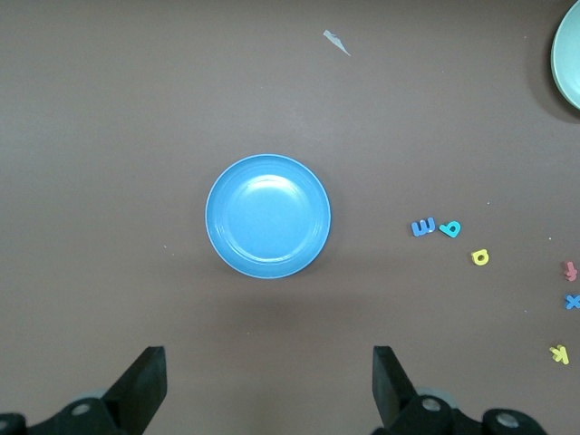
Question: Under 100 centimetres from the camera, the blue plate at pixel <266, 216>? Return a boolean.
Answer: True

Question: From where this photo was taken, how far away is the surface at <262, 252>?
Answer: 57.4 centimetres or so.

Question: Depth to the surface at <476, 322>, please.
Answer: Depth: 59.4 centimetres.

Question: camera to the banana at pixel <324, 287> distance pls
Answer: I don't see the banana anywhere in the frame.

